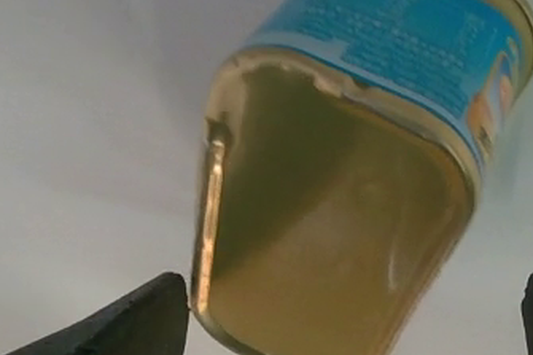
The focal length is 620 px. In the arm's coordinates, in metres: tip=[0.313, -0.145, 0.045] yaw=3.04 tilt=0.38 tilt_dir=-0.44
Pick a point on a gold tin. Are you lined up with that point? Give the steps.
Gold tin: pixel (354, 117)
Spot straight below the gripper: (353, 283)
Error right in the picture ≈ 0.003 m
Error up in the picture ≈ 0.057 m
Picture right, in the arm's axes = (cos(yaw), sin(yaw)) = (cos(3.04), sin(3.04)) = (-0.995, 0.101)
Picture up, in the arm's axes = (-sin(yaw), cos(yaw)) = (-0.101, -0.995)
Move = error right * picture right + error up * picture up = 0.003 * (-0.995, 0.101) + 0.057 * (-0.101, -0.995) = (-0.009, -0.056) m
Target = tip + move = (0.313, -0.145) + (-0.009, -0.056) = (0.304, -0.201) m
Length of the move = sqrt((-0.009)^2 + (-0.056)^2) = 0.057 m
Lined up (within 0.02 m)? 0.057 >= 0.02, so no
